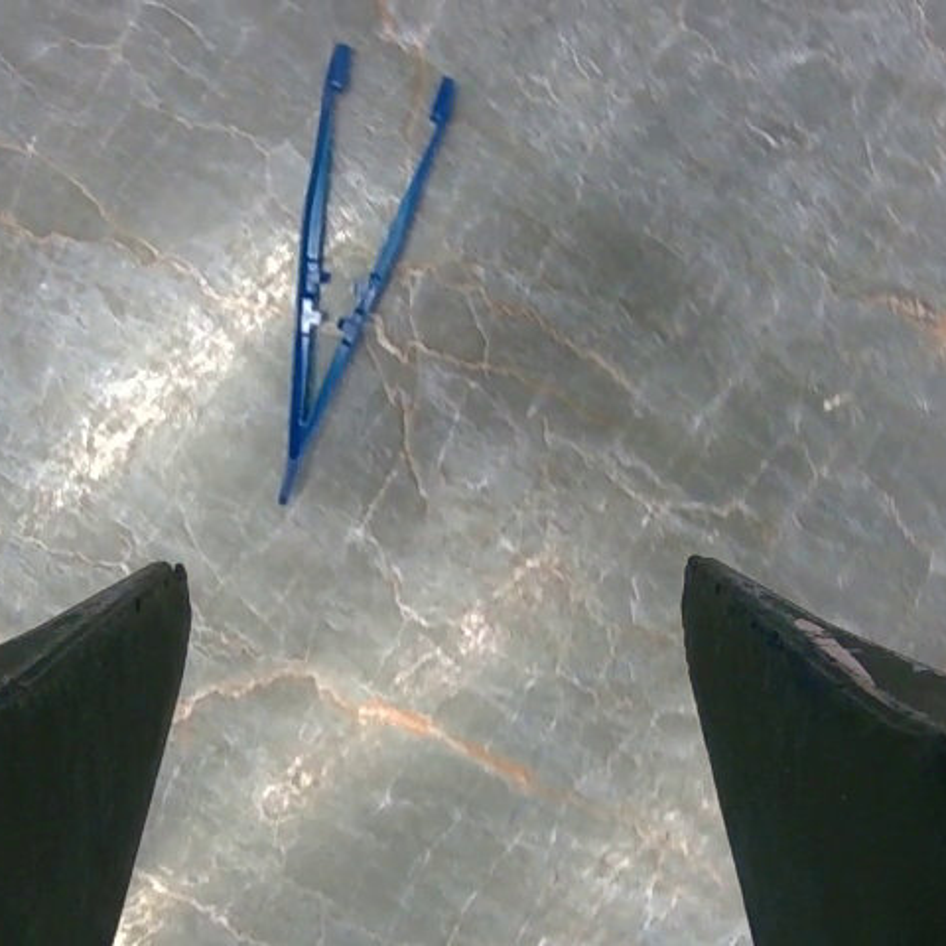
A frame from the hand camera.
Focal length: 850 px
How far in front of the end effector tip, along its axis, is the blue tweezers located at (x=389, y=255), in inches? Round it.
4 in
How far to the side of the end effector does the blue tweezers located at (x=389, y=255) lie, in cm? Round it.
1 cm to the left
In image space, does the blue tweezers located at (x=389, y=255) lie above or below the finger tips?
above
